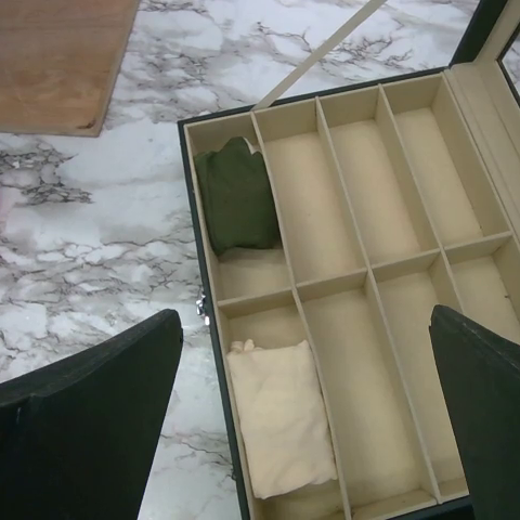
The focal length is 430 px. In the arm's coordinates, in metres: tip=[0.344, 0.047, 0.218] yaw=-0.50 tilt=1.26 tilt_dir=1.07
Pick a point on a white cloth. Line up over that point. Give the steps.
White cloth: pixel (281, 406)
Spot straight below the gripper: (314, 375)
Error right in the image ≈ -0.022 m
Error up in the image ≈ -0.020 m
Image right, in the arm's axes = (cos(yaw), sin(yaw)) = (cos(-0.50), sin(-0.50)) = (0.878, -0.479)
Image up, in the arm's axes = (-sin(yaw), cos(yaw)) = (0.479, 0.878)
Move = error right × image right + error up × image up = -0.022 × (0.878, -0.479) + (-0.020) × (0.479, 0.878) = (-0.029, -0.007) m
New position = tip + move = (0.344, 0.047) + (-0.029, -0.007) = (0.315, 0.040) m
Distance to move = √((-0.029)² + (-0.007)²) = 0.030 m
Lined up to begin with (within 0.02 m)? 0.030 ≥ 0.02, so no
